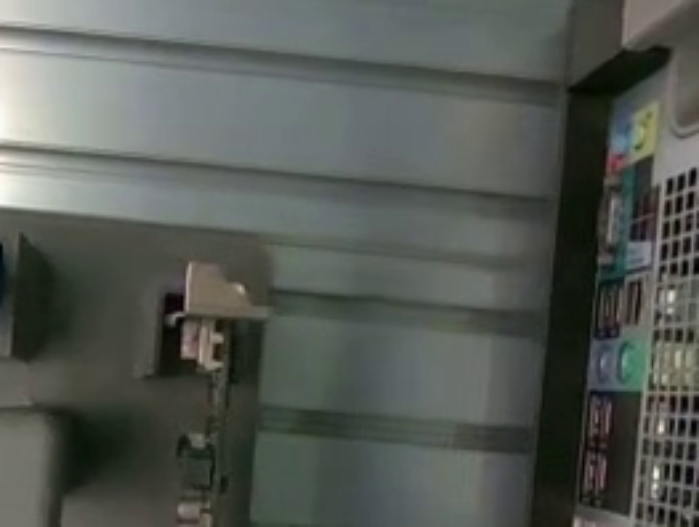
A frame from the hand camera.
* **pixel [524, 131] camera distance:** 37.5 cm
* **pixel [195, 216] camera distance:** 35.5 cm
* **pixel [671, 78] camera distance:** 33.1 cm
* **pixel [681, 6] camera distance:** 30.0 cm
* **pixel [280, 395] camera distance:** 35.3 cm
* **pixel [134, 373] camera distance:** 34.0 cm
